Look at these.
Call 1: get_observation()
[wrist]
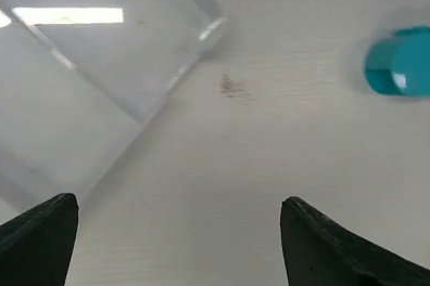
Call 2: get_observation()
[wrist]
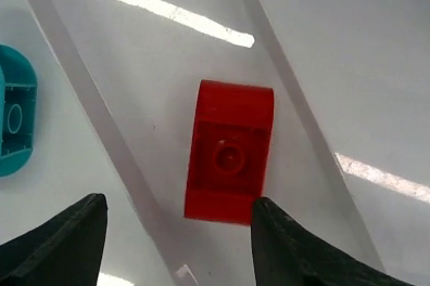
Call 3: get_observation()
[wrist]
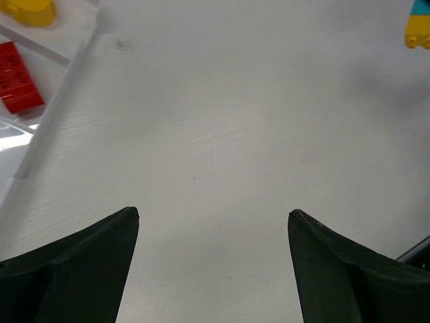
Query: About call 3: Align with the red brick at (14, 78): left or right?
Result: left
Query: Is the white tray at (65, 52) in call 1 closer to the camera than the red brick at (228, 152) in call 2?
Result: no
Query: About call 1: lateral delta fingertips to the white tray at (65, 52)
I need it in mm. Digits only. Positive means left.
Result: 69
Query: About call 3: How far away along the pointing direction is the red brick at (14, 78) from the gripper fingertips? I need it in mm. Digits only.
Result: 157
